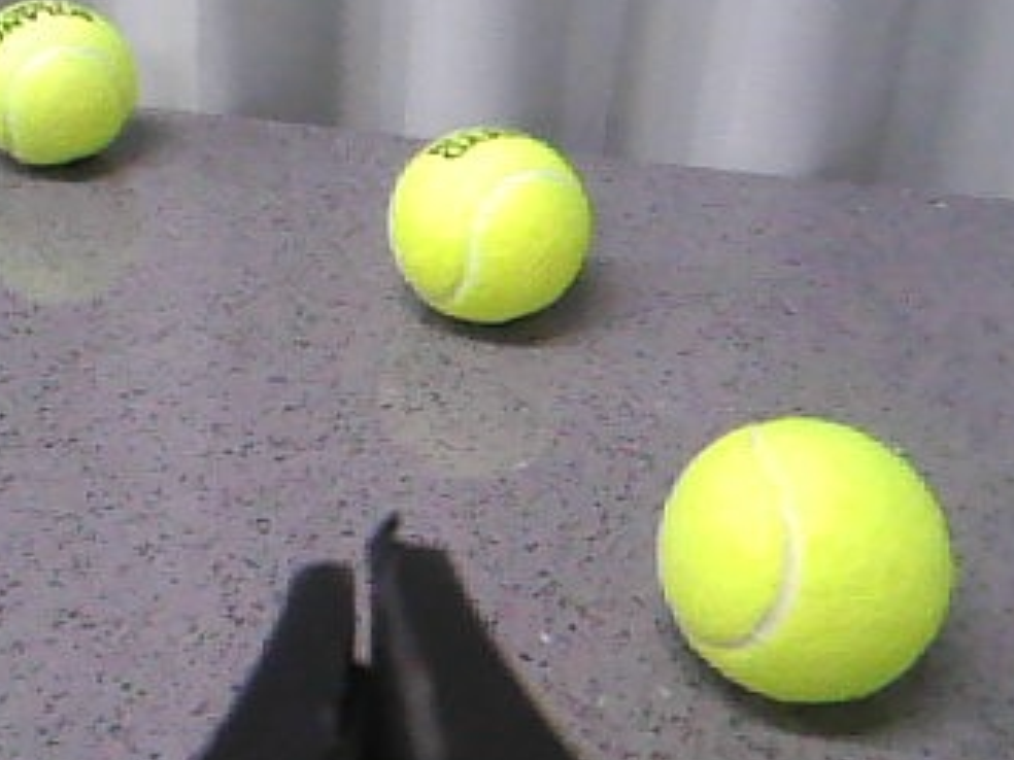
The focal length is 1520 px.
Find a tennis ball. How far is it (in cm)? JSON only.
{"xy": [805, 557], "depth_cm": 34.4}
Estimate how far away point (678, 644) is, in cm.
38.9
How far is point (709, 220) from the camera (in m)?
0.603
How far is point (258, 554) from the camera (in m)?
0.413
